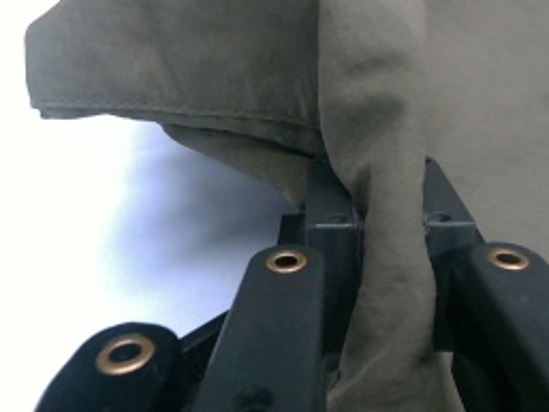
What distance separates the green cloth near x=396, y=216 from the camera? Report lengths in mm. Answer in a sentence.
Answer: The green cloth near x=396, y=216 lies at roughly 78 millimetres from the camera.
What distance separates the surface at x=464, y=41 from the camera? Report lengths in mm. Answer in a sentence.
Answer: The surface at x=464, y=41 lies at roughly 189 millimetres from the camera.
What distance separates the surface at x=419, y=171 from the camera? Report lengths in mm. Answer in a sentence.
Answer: The surface at x=419, y=171 lies at roughly 83 millimetres from the camera.
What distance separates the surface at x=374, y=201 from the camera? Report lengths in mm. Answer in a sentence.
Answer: The surface at x=374, y=201 lies at roughly 81 millimetres from the camera.
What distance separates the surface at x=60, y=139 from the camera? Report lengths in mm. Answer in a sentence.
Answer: The surface at x=60, y=139 lies at roughly 160 millimetres from the camera.
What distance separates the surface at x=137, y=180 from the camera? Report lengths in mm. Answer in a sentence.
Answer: The surface at x=137, y=180 lies at roughly 154 millimetres from the camera.
